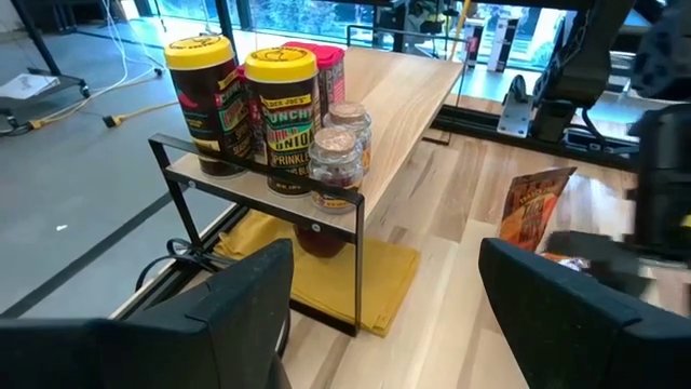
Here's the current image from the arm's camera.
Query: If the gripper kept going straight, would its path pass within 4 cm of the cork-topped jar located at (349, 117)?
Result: Yes
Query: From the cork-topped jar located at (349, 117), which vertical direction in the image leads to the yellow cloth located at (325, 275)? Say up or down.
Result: Down
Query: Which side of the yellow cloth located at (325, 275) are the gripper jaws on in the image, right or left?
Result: Right
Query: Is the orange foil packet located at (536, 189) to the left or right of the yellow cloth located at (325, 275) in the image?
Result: Right
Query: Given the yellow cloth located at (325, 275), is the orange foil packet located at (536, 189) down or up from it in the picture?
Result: Up
